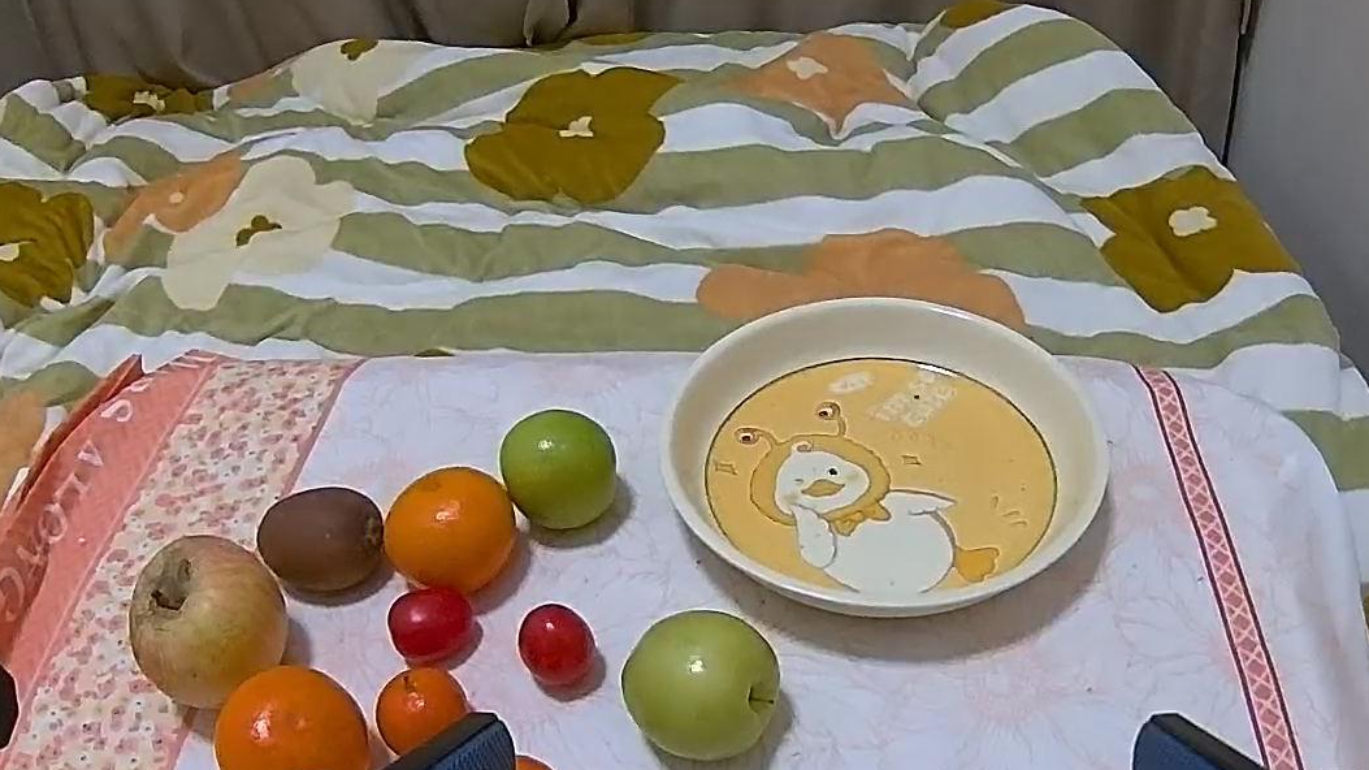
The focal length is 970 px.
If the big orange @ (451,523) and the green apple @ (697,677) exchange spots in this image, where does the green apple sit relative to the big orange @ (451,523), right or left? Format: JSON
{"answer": "left"}

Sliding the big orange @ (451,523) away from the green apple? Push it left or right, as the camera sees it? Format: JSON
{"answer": "left"}

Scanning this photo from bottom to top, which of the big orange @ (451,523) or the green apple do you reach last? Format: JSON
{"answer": "the big orange"}

